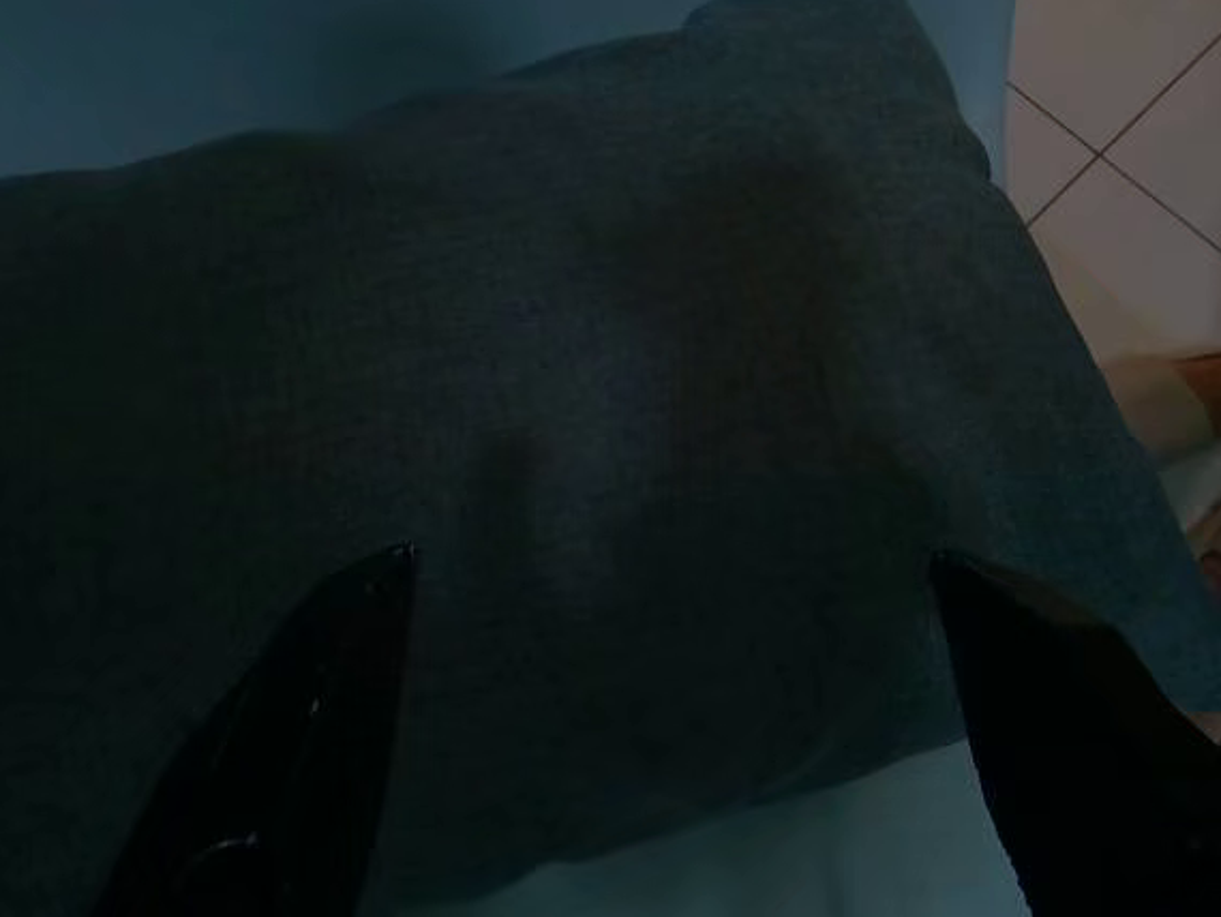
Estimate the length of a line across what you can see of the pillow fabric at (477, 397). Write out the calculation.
Actual size ≈ 19.3 cm
Edges: (405, 106), (590, 852)
Size in the image = √((590 − 405)² + (852 − 106)²) = 769 px
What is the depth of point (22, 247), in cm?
20.9
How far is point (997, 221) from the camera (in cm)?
22.4
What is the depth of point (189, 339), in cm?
19.3
